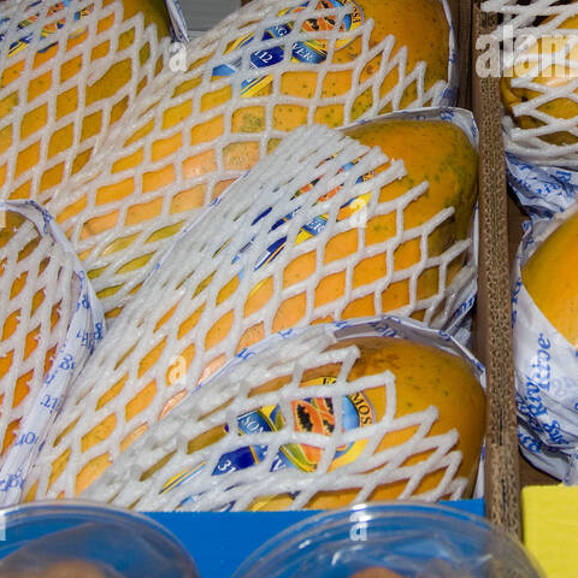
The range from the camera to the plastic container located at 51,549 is 25.7 inches.
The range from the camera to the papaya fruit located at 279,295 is 32.6 inches.
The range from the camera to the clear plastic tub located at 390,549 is 26.1 inches.
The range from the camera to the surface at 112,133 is 37.8 inches.
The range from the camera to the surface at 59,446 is 31.3 inches.
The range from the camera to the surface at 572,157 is 39.4 inches.
